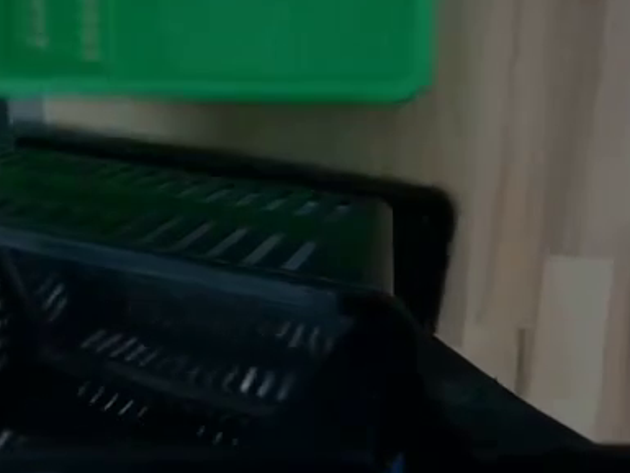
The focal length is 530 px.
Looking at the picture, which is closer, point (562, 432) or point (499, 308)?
point (562, 432)

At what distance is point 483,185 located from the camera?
13.29 inches

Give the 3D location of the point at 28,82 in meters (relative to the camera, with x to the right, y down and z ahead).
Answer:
(-0.093, -0.050, 0.179)

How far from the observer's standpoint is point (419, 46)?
139 mm

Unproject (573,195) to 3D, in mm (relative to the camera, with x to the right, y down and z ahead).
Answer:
(162, -26, 323)

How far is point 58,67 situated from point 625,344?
346 mm

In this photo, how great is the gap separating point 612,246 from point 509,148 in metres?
0.09

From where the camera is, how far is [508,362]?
13.74 inches

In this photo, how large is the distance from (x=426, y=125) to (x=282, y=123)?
98 millimetres

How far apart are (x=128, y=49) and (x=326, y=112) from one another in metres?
0.15

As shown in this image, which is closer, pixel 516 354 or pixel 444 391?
pixel 444 391

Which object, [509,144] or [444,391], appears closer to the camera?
[444,391]

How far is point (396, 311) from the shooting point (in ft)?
0.33

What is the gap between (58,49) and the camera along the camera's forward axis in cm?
20.7

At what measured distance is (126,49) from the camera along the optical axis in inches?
9.14

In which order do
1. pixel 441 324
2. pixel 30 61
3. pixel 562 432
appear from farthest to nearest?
pixel 441 324 > pixel 30 61 > pixel 562 432

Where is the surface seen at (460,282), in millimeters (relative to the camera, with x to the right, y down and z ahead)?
(98, 31, 350)

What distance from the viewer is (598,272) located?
1.066ft

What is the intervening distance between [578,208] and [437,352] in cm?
28.1

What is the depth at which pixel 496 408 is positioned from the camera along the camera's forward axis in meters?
0.07

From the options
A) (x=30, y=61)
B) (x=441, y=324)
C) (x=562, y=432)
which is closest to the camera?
(x=562, y=432)

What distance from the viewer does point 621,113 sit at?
1.013 ft
